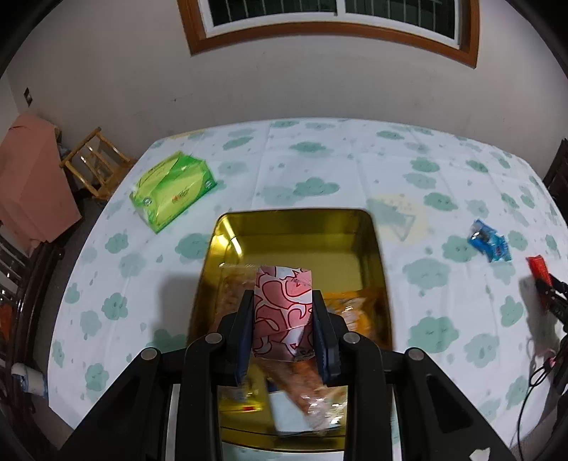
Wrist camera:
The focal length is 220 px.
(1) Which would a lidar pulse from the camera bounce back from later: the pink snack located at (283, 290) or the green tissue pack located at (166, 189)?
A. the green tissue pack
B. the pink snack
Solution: A
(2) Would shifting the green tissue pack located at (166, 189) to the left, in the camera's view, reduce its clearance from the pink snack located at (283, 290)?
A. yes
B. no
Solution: B
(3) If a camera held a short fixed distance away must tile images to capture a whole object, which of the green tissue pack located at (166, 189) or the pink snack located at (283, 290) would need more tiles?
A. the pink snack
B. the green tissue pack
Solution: B
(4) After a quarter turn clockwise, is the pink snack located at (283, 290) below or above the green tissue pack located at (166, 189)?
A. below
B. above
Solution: A
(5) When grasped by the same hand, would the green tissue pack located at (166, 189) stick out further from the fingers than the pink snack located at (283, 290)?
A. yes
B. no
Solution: A
